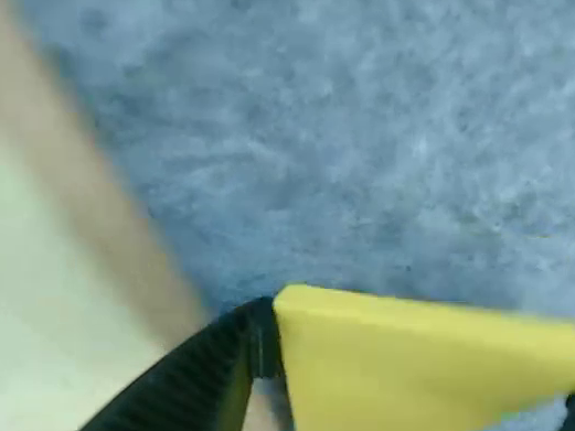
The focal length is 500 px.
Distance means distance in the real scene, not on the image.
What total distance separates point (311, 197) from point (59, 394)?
2.99 inches

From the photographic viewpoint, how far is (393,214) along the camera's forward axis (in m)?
0.10

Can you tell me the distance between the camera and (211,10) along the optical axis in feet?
0.27

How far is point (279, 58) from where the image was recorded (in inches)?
3.42

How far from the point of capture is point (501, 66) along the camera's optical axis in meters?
0.09

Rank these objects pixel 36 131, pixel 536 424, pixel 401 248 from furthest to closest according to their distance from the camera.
pixel 536 424
pixel 401 248
pixel 36 131

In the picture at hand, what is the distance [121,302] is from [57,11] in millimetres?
58

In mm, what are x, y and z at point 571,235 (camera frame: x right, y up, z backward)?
(65, -5, -112)

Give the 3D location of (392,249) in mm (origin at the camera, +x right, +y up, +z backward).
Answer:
(23, -8, -109)

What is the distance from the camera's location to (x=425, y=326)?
3.91 inches

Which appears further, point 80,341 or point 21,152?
point 80,341

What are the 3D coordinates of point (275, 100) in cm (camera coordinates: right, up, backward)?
(-0.2, 2.1, -9.0)

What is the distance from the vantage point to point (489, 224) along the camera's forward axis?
0.11 metres

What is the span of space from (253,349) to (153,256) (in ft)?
0.10

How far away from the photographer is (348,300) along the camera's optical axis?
0.345 feet

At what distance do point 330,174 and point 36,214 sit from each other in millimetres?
56

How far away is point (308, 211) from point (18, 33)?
59 mm

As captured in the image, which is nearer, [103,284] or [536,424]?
[103,284]

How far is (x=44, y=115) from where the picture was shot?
0.09 meters

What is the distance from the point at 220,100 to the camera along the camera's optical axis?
3.52 inches

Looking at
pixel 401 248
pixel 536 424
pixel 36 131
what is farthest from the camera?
pixel 536 424

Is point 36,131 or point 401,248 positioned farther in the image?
point 401,248
